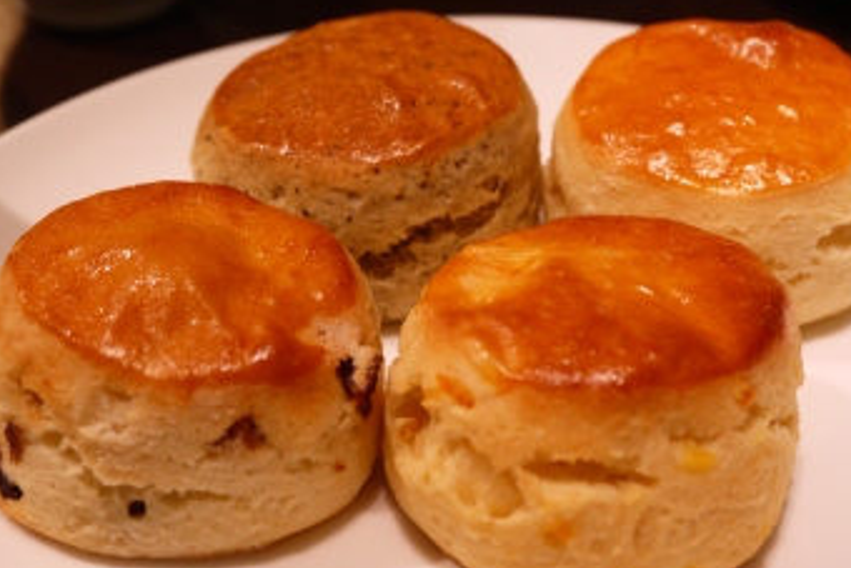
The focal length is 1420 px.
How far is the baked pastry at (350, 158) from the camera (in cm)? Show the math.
Endpoints: (275, 43), (519, 228)
Physical size ≈ 5.8 cm
Size in the image = √((519 - 275)² + (228 - 43)²) = 306 px
Depth = focal length · physical size / size in the image = 1420 · 5.8 / 306 = 26.9 cm
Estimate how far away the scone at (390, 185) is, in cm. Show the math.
Endpoints: (264, 49), (507, 232)
Physical size ≈ 5.8 cm
Size in the image = √((507 - 264)² + (232 - 49)²) = 304 px
Depth = focal length · physical size / size in the image = 1420 · 5.8 / 304 = 27.1 cm
